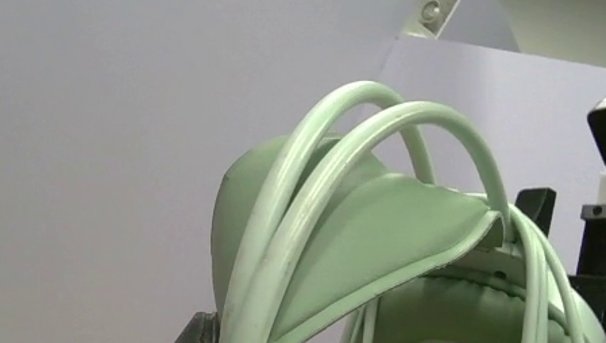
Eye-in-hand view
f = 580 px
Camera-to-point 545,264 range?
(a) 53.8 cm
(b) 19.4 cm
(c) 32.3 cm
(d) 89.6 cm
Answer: b
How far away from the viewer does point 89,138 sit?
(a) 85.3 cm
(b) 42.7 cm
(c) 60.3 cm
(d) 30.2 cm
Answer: c
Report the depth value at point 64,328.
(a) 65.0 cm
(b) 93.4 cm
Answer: a
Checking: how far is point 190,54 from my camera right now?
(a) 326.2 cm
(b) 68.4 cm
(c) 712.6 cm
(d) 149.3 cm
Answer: b
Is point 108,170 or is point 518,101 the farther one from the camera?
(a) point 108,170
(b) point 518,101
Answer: b
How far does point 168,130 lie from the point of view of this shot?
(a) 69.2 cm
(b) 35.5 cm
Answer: a
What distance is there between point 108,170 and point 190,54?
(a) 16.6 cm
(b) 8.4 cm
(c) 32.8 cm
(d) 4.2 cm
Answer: a
